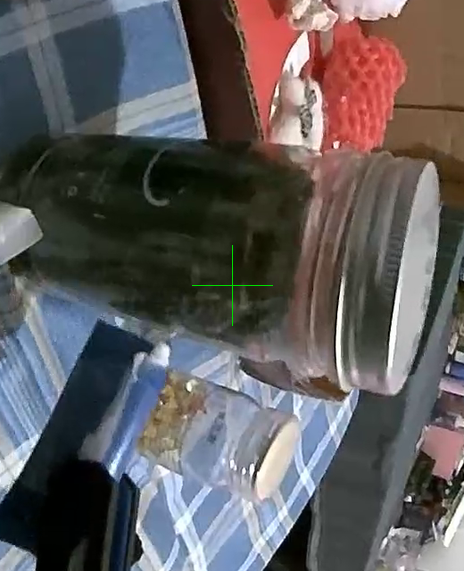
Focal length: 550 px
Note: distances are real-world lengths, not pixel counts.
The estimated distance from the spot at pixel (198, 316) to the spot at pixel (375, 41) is 10.7 in.
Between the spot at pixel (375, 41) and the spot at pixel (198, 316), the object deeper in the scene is the spot at pixel (375, 41).
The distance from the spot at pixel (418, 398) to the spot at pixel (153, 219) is 39.7 in.
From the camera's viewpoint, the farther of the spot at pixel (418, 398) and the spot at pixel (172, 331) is the spot at pixel (418, 398).
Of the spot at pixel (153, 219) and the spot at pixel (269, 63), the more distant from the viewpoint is the spot at pixel (269, 63).
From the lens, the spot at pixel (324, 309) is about 4.5 in away.
